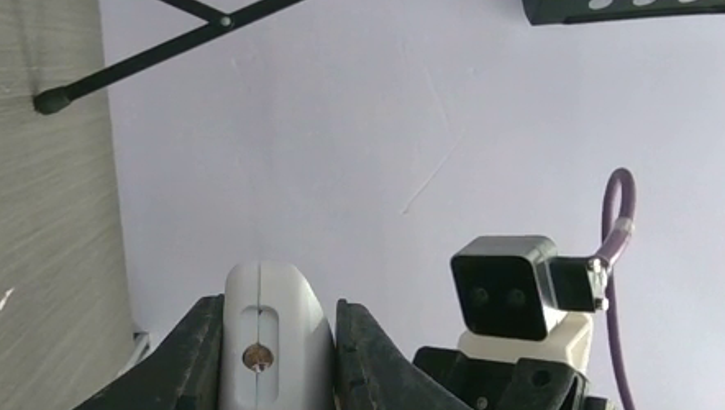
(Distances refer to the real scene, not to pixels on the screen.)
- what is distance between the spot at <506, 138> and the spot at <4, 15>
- 0.512 m.
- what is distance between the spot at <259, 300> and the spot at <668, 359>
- 0.831 m.
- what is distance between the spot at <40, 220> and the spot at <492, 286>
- 0.369 m.
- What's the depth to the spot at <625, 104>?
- 0.787 m.
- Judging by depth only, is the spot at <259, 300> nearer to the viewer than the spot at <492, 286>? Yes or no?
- Yes.
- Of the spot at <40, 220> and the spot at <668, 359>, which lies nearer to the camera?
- The spot at <40, 220>.
